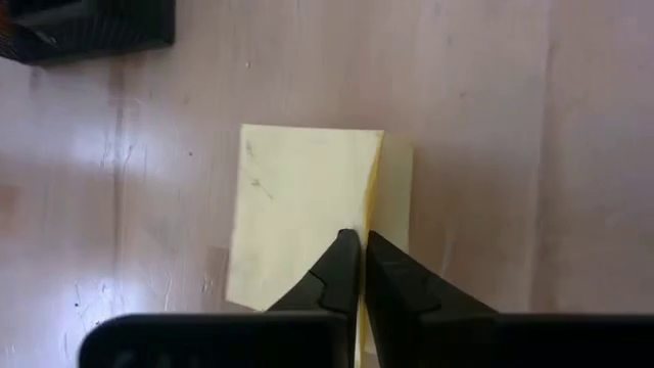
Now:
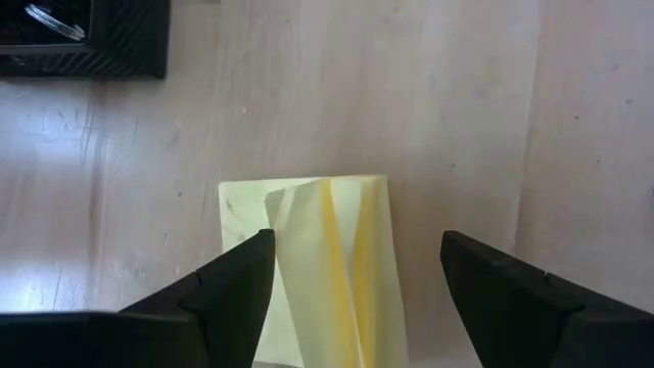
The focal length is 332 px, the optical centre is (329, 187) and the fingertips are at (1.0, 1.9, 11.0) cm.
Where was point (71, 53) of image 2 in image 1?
[80, 18]
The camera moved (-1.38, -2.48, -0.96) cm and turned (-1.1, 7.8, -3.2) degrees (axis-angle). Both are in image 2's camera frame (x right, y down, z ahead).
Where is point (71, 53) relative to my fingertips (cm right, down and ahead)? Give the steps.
Same point in image 1: (80, 18)
Lens distortion: small
Corrected for the turn = (80, 18) rotated by (1.1, -7.8, 3.2) degrees = (9, -29)
Shift in y = -29 - 53 = -82 px
Pixels from centre = -29 - 187 = -216 px
Depth = (focal length * move down - pixels from centre * move ahead) / shift = (332 * (-2.48) - (-216) * (-0.96)) / (-82) = (-823.36 - 207.36) / (-82) = -1030.72 / (-82) = 12.6 cm
Right of the camera ~ -10.0 cm
Down from the camera ~ -5.2 cm
Offset = (right, down, depth) - fingertips = (-10.0, -5.2, 12.6) - (1.0, 1.9, 11.0) = (-11.0, -7.1, 1.6) cm
Is that point where the fingertips would close? no
